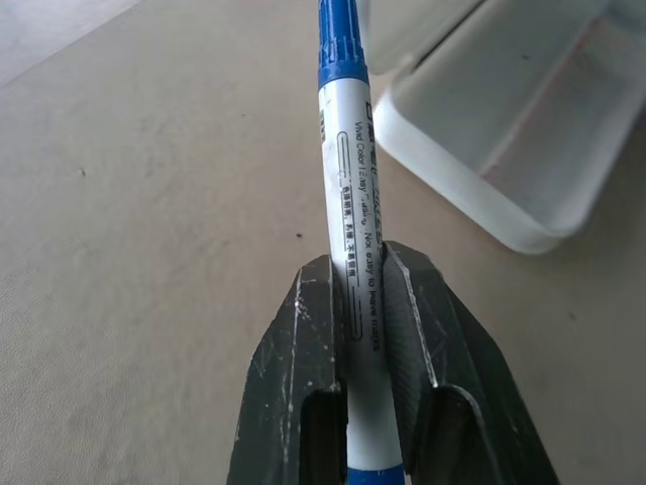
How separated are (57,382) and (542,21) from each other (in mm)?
255

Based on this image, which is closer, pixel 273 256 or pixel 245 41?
pixel 273 256

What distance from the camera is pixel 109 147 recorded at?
0.130 m

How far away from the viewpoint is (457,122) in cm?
16.0

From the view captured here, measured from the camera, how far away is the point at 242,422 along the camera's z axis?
0.189 feet

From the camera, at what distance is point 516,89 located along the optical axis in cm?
17.7

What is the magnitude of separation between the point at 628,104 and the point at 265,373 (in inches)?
8.67

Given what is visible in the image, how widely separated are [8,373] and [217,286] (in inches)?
2.19

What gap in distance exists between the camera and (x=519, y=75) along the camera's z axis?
18.1 centimetres

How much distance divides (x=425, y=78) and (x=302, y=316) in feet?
0.437

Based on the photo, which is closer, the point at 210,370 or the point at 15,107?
the point at 210,370

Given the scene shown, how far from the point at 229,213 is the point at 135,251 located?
30mm

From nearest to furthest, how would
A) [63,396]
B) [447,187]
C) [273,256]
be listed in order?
[63,396] → [273,256] → [447,187]

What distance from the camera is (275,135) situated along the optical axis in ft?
0.473

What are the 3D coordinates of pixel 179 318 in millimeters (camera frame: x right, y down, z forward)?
(-41, 21, 113)

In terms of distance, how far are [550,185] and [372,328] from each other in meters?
0.116

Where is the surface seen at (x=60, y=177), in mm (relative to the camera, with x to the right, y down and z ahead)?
(-83, -21, 123)

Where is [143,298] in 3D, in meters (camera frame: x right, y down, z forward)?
(-0.052, 0.016, 0.113)

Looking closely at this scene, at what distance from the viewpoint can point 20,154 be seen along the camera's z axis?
0.405 ft

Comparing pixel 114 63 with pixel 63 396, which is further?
pixel 114 63

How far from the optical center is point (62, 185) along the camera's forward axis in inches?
4.80

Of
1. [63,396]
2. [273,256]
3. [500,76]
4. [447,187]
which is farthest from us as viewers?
[500,76]

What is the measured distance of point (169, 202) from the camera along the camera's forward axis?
127mm
